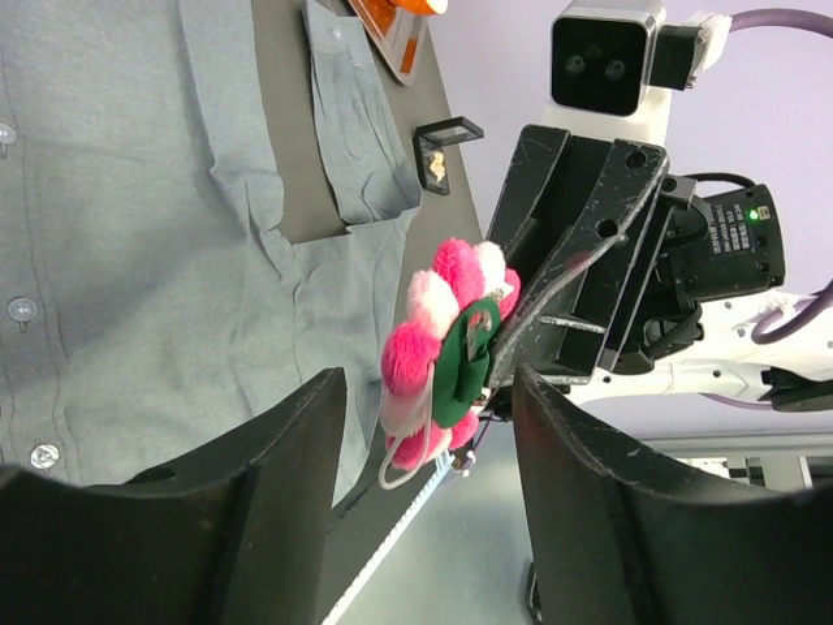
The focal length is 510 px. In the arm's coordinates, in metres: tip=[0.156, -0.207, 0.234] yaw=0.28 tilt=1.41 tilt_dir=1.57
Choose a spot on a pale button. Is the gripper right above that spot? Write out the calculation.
Pale button: pixel (44, 456)
Where the gripper would land: (426, 378)
Offset right in the picture ≈ -0.002 m
Offset up in the picture ≈ -0.012 m
Picture right, in the arm's axes = (cos(yaw), sin(yaw)) = (cos(0.28), sin(0.28)) = (0.961, 0.276)
Picture up, in the arm's axes = (-sin(yaw), cos(yaw)) = (-0.276, 0.961)
Move = offset right · picture right + offset up · picture up = -0.002 · (0.961, 0.276) + (-0.012) · (-0.276, 0.961) = (0.001, -0.012) m
Target = tip + move = (0.156, -0.207) + (0.001, -0.012) = (0.157, -0.219) m
Length of the move = √(0.001² + (-0.012)²) = 0.012 m
Lined up (within 0.02 m)? 0.012 < 0.02, so yes
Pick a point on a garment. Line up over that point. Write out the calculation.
Garment: pixel (180, 318)
Where the gripper would land: (426, 378)
Offset right in the picture ≈ 0.044 m (measured parallel to the ground, though from here the point appears left of the landing spot)
Offset up in the picture ≈ 0.075 m
Picture right, in the arm's axes = (cos(yaw), sin(yaw)) = (cos(0.28), sin(0.28)) = (0.961, 0.276)
Picture up, in the arm's axes = (-sin(yaw), cos(yaw)) = (-0.276, 0.961)
Move = offset right · picture right + offset up · picture up = 0.044 · (0.961, 0.276) + 0.075 · (-0.276, 0.961) = (0.022, 0.084) m
Target = tip + move = (0.156, -0.207) + (0.022, 0.084) = (0.178, -0.123) m
Length of the move = √(0.022² + 0.084²) = 0.087 m
Lined up before moving (within 0.02 m)? 0.087 ≥ 0.02, so no
